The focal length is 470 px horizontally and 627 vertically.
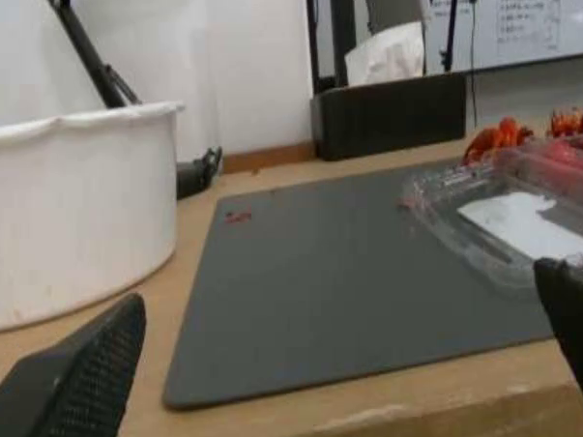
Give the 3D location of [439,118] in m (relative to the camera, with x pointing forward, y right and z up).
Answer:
(0.731, 0.231, 0.116)

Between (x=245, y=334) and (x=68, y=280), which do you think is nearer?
(x=245, y=334)

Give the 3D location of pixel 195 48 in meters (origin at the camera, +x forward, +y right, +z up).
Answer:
(0.787, -0.157, 0.209)

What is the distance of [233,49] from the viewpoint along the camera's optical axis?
0.76 m

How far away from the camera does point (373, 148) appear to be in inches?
28.45

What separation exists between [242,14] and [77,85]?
284 mm

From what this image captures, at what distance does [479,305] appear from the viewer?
0.23m

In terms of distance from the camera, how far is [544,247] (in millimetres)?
267

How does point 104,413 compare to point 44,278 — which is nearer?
point 104,413

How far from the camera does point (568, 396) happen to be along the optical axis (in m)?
0.17

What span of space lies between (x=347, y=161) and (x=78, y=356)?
631 millimetres

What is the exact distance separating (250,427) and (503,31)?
9.115ft

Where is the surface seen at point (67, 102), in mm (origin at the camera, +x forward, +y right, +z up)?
(780, -367, 141)

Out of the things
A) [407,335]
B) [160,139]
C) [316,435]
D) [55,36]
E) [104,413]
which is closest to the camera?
[104,413]

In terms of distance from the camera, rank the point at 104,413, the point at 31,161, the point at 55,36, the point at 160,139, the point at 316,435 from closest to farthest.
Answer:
the point at 104,413 → the point at 316,435 → the point at 31,161 → the point at 160,139 → the point at 55,36

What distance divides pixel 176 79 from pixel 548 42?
2485mm

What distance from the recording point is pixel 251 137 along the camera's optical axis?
0.78 m

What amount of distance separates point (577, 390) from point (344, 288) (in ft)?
0.42

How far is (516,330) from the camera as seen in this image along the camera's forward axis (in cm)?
20.5

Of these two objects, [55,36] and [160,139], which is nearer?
[160,139]

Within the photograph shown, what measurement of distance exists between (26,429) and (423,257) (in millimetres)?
256

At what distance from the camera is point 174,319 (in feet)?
0.90

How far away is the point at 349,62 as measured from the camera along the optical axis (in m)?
0.78
